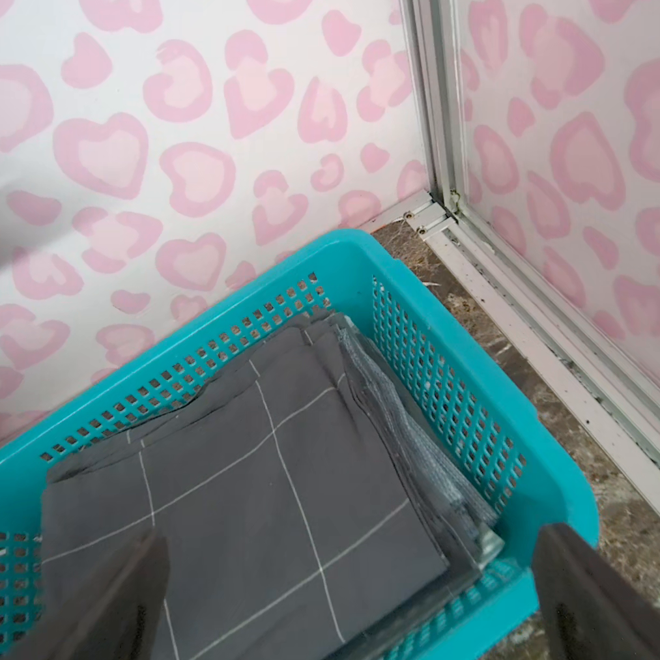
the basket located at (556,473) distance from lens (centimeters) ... 22
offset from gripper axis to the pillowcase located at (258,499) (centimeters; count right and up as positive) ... (-6, -14)
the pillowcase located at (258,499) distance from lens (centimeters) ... 27
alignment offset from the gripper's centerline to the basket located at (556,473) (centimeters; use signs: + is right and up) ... (10, -8)
